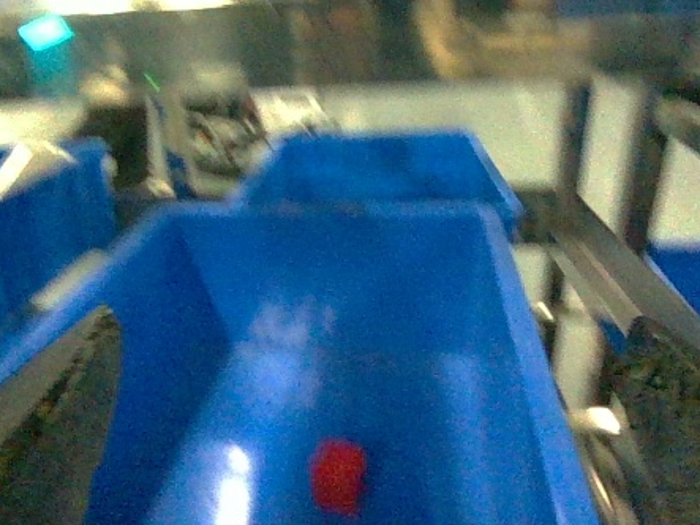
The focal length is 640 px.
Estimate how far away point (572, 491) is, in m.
0.29
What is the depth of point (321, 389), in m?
0.65
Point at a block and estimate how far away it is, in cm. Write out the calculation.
Position in the image: (338, 478)
Edge pixels: (334, 513), (341, 439)
Size in the image = √((341 - 334)² + (513 - 439)²) = 74 px
Actual size ≈ 5.6 cm
Depth = focal length · actual size / size in the image = 640 · 5.6 / 74 = 48.4 cm
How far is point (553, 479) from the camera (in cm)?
30.0
